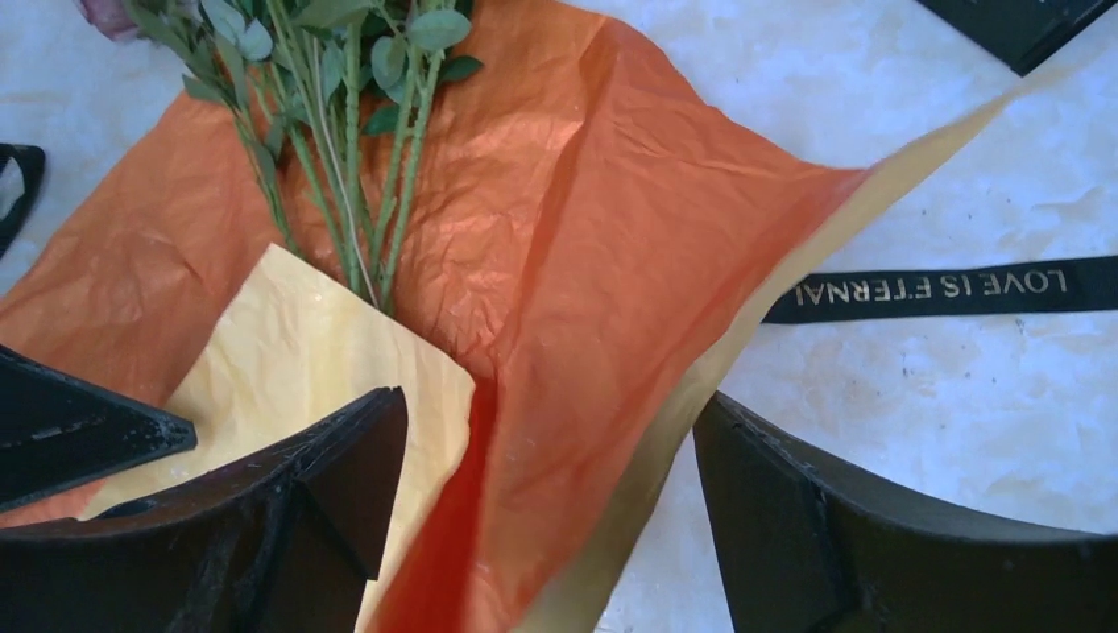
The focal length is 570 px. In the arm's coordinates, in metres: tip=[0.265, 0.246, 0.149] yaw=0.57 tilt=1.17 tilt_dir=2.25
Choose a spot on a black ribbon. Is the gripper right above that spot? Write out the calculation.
Black ribbon: pixel (1061, 284)
Spot straight below the gripper: (615, 440)
Gap right in the picture ≈ 0.199 m
Gap up in the picture ≈ 0.064 m
Picture right, in the arm's axes = (cos(yaw), sin(yaw)) = (cos(0.57), sin(0.57)) = (0.842, 0.540)
Picture up, in the arm's axes = (-sin(yaw), cos(yaw)) = (-0.540, 0.842)
Move = gap right · picture right + gap up · picture up = 0.199 · (0.842, 0.540) + 0.064 · (-0.540, 0.842) = (0.133, 0.161) m
Target = tip + move = (0.265, 0.246) + (0.133, 0.161) = (0.398, 0.407) m
Distance to move = √(0.133² + 0.161²) = 0.209 m
Lined up (within 0.02 m)? 0.209 ≥ 0.02, so no
